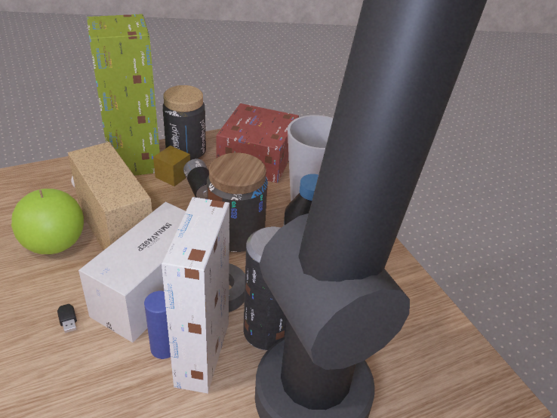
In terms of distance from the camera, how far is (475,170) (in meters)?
2.186

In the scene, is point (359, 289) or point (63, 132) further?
point (63, 132)

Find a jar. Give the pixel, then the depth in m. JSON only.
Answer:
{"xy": [185, 120], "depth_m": 0.803}

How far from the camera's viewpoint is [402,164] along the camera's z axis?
0.350 metres

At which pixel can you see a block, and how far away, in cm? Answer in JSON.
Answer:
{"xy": [170, 165], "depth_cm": 78.6}

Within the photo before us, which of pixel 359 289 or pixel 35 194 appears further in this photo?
pixel 35 194

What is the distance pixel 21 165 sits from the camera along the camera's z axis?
0.823 metres

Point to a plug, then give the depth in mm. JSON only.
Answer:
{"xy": [67, 318], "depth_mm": 605}

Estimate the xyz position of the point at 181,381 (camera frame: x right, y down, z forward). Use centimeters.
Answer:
(-9.4, 16.7, 55.0)

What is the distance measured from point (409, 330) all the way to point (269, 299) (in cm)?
18.5

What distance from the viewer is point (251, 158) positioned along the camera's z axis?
684mm

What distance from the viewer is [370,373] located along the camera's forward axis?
0.546 metres

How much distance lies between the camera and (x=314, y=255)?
0.409 meters

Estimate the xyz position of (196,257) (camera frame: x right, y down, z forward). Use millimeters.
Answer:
(-66, 39, 456)

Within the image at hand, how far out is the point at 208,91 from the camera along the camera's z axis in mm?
2543

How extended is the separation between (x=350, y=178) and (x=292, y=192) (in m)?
0.415

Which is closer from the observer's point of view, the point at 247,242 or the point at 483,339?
the point at 247,242

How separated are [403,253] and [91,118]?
188.1cm

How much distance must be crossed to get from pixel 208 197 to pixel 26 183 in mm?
293

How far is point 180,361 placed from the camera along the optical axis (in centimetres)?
53.0

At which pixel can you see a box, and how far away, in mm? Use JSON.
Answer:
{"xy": [130, 272], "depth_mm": 573}
